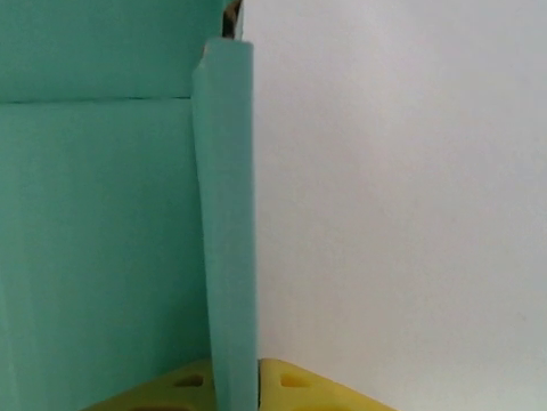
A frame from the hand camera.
Query: Estimate the distance between the camera and the point at (481, 74).
Result: approx. 0.103 meters
Query: Tell me how far into the scene the point at (483, 15) sits, measured from the camera.
Result: approx. 0.102 meters
Query: Between the point at (480, 101) and the point at (393, 317), what's the distance?
Result: approx. 0.053 meters
